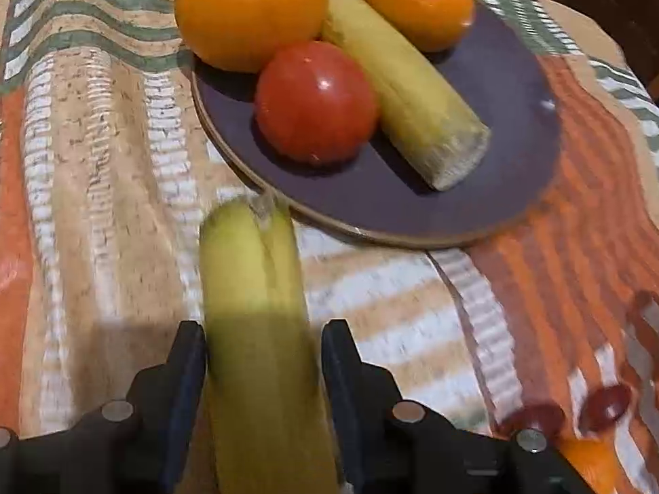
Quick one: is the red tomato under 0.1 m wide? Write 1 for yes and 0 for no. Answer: 1
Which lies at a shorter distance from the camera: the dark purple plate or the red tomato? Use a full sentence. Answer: Checking the dark purple plate against the red tomato, the one with less depth is the red tomato.
